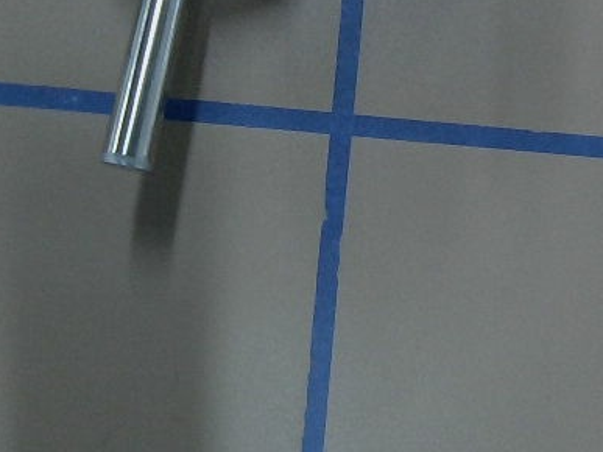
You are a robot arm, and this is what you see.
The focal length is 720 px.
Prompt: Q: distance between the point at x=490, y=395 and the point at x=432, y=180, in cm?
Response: Around 10.3 cm, point to point.

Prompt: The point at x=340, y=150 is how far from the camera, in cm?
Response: Somewhere near 32.6 cm.

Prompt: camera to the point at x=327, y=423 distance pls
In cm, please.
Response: About 33.4 cm from the camera.

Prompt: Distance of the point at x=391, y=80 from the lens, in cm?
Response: Depth: 32.3 cm.

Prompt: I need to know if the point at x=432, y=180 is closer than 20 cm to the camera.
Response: no

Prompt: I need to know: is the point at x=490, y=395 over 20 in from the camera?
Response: no

